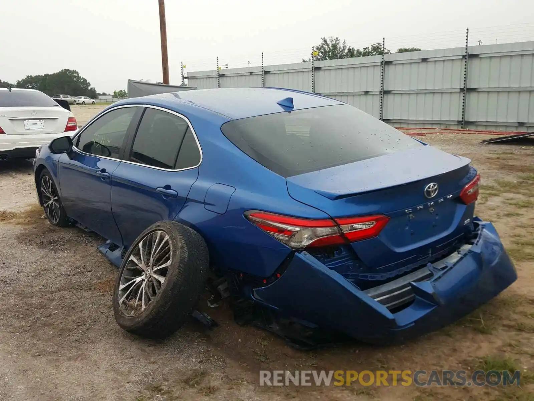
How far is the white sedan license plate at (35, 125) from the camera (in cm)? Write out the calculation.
Edge pixels: (24, 125), (44, 124)
True size ~ 36.6 cm
Size in the image = sqrt((44 - 24)**2 + (125 - 124)**2) = 20 px
Focal length ~ 490 px
Depth = focal length * true size / size in the image = 490 * 36.6 / 20 = 896.7 cm
